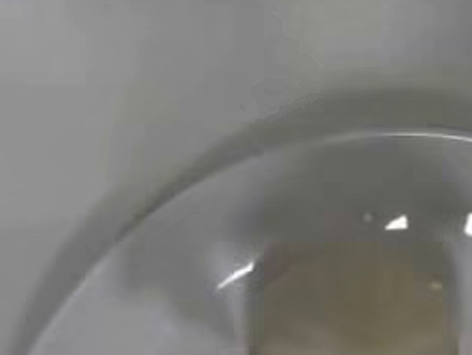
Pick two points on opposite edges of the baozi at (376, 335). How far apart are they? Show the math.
Physical size: about 8.2 cm
Edge pixels: (249, 335), (454, 335)
Size in pixels = 454 - 249 = 205 px
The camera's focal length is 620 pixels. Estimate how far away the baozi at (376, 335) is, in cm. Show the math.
Depth = focal length * physical size / size in pixels = 620 * 8.2 / 205 = 24.8 cm
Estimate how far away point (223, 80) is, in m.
0.254
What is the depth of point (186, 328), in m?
0.239
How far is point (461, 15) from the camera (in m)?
0.261
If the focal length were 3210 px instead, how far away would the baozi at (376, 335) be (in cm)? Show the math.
Depth = focal length * physical size / size in pixels = 3210 * 8.2 / 205 = 128.4 cm
